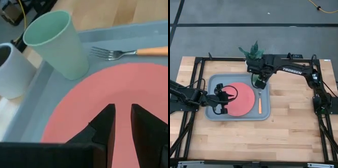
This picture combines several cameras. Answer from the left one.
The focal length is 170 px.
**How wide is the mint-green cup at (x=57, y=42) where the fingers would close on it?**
6.8 cm

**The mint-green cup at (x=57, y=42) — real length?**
11.6 cm

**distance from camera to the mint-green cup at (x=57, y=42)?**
24.1 cm

